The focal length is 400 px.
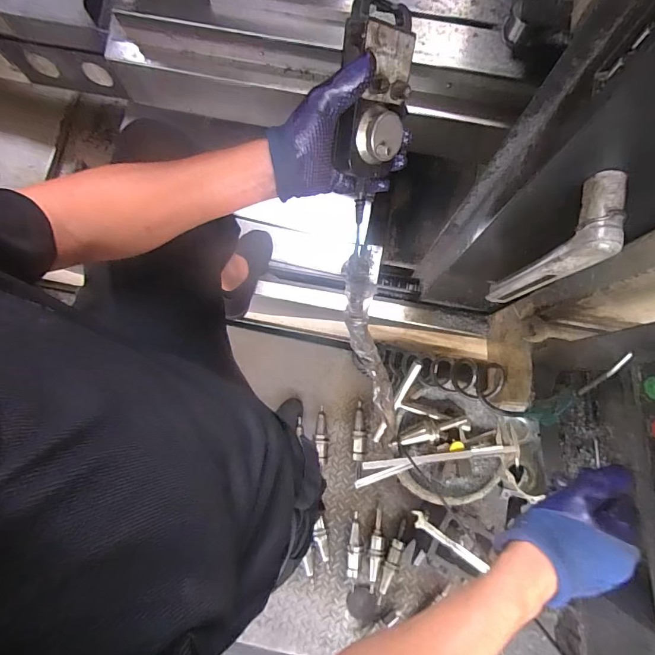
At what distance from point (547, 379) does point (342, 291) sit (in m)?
0.452

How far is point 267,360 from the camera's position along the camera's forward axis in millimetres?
1402

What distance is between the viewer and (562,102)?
0.390 m

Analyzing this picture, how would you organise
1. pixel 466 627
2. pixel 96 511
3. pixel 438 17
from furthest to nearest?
pixel 438 17
pixel 466 627
pixel 96 511

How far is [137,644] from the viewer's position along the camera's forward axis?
0.615ft

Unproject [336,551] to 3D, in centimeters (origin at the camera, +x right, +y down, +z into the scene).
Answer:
(2.7, 70.0, 124.8)

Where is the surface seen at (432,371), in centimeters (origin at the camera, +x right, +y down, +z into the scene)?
(25.4, 10.7, 96.4)

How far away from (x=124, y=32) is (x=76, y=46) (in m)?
0.276

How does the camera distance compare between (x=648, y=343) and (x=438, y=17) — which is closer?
(x=648, y=343)

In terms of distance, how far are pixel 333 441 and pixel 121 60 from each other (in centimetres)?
124.7

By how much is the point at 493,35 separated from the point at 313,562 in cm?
150.0

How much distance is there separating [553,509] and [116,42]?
51.97 inches

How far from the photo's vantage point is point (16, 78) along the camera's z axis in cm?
129.2

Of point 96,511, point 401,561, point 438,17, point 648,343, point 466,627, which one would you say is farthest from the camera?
point 401,561

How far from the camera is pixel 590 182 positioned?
15.58 inches

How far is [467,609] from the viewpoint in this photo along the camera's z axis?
0.330 meters

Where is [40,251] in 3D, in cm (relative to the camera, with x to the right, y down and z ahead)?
(-25.5, -6.7, 35.5)

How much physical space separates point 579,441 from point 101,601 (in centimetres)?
64.2

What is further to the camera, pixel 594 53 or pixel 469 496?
pixel 469 496

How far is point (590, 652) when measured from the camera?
1.744 ft

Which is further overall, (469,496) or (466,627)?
(469,496)

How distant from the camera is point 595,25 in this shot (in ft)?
1.057

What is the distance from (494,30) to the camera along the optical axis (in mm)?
926
